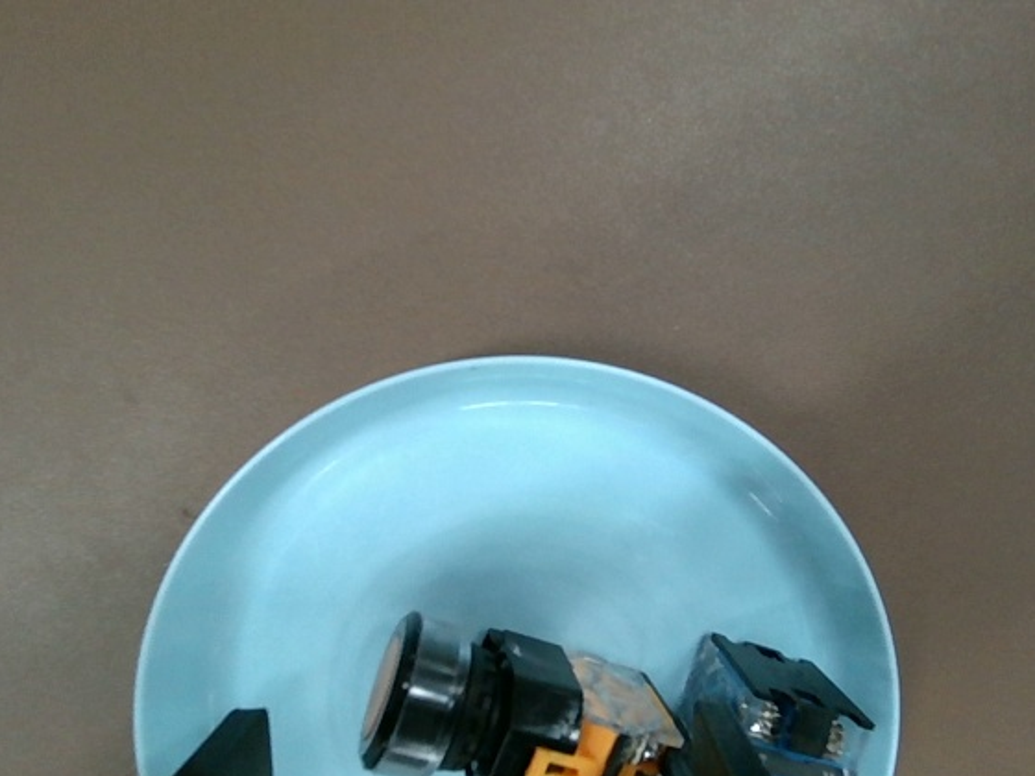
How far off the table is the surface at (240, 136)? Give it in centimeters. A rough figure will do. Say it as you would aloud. zero centimetres
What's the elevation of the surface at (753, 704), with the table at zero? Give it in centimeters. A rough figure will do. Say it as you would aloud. three centimetres
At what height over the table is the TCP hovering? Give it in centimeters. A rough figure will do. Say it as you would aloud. three centimetres
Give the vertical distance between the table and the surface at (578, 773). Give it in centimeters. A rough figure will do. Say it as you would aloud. four centimetres
